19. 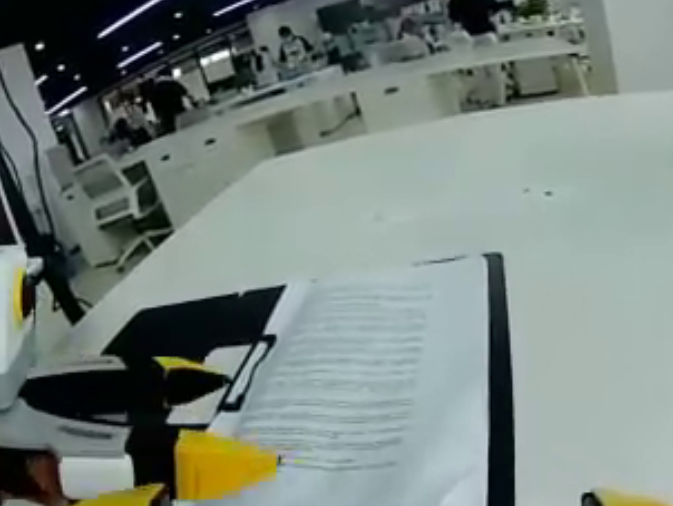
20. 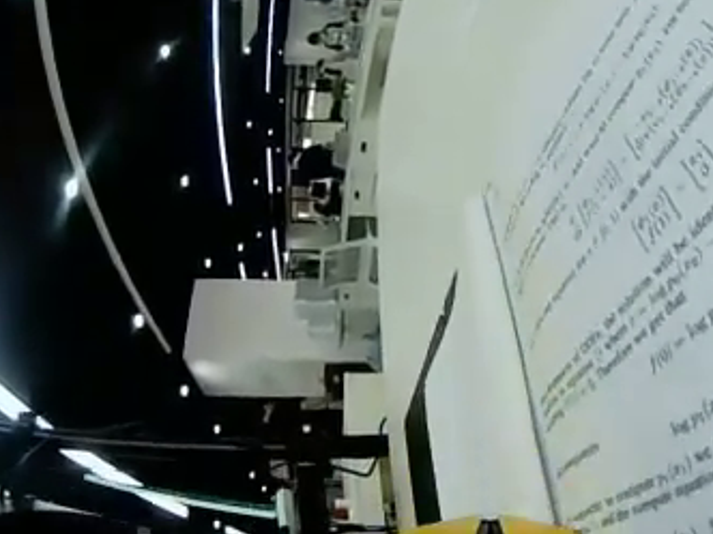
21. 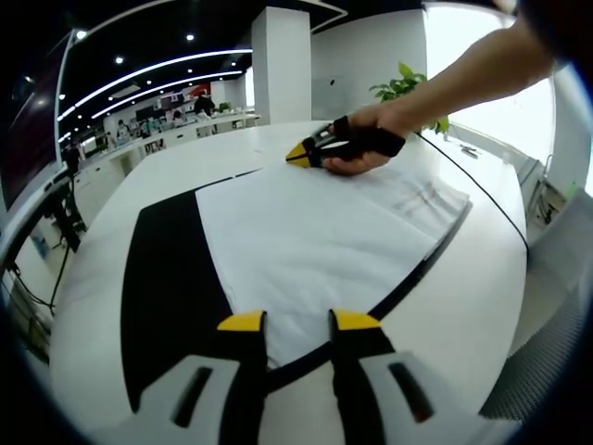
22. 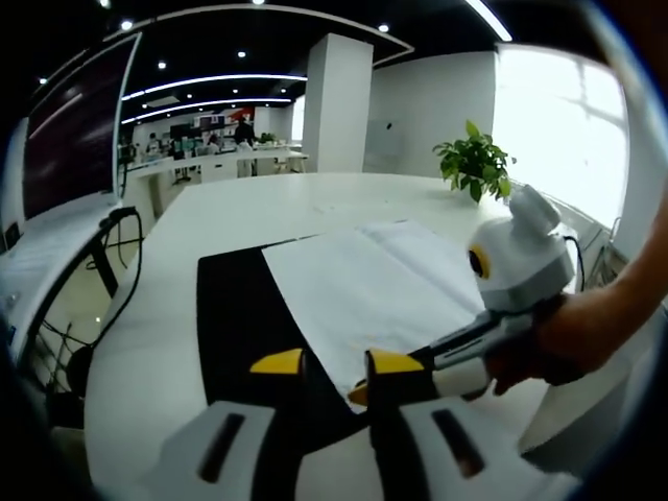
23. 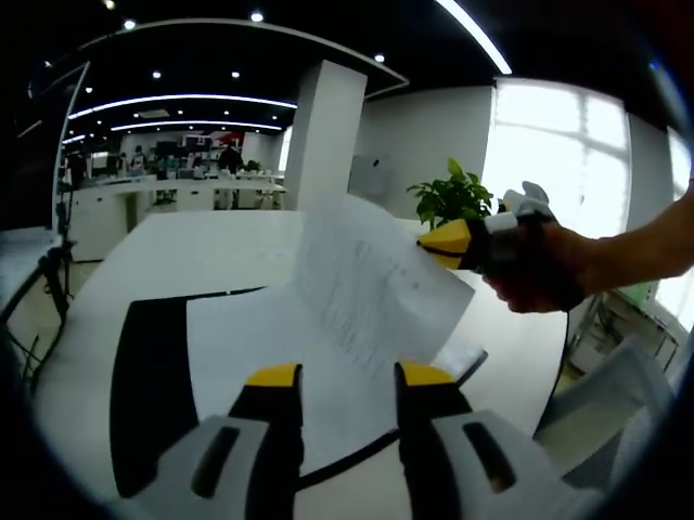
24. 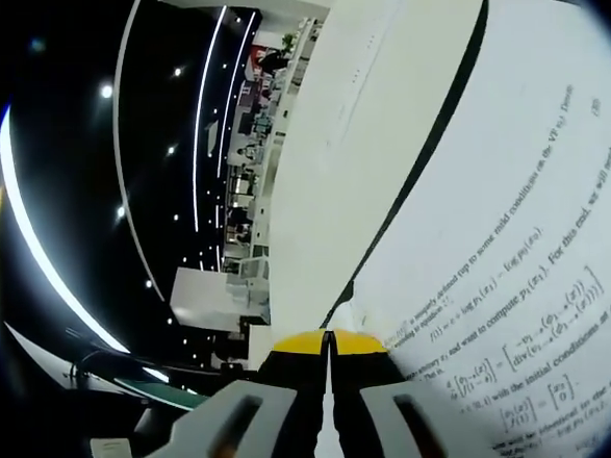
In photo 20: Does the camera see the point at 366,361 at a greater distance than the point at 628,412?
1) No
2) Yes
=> 2
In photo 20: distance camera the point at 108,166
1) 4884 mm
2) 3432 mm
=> 2
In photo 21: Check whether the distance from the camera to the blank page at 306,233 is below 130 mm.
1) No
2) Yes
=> 1
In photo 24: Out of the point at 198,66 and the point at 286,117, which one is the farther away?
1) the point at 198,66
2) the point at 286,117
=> 1
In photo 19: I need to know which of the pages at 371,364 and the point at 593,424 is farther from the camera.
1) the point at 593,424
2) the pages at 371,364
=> 2
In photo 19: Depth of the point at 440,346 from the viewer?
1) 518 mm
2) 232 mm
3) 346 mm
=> 3
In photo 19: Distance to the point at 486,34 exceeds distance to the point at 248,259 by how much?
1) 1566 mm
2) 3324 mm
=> 2
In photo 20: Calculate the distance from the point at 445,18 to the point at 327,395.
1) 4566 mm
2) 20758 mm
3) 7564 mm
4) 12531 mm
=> 1
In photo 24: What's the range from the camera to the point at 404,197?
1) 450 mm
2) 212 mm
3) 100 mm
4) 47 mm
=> 3
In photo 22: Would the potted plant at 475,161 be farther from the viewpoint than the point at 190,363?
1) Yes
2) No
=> 1
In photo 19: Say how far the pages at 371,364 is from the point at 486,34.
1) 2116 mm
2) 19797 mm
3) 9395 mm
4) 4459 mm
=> 4
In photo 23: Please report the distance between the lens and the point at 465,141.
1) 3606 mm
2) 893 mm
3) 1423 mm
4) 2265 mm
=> 4
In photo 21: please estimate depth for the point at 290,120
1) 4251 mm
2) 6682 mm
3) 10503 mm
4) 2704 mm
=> 4
